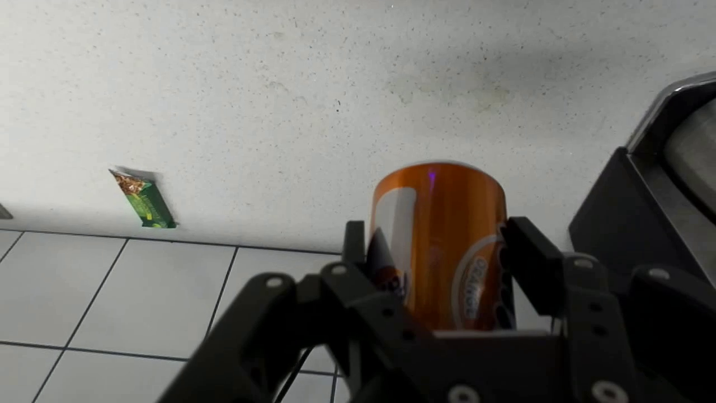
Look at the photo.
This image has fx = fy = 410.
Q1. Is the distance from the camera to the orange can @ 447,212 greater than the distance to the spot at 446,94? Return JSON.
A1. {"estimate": false}

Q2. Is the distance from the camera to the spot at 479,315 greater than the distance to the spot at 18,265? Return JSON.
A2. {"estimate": false}

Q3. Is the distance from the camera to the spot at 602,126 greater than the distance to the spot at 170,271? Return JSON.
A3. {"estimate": false}

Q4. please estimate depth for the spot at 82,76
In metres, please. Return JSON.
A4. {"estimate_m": 0.481}

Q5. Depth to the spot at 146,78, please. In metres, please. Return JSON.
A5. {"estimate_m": 0.470}

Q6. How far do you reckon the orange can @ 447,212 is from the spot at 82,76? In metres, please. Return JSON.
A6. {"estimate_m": 0.510}

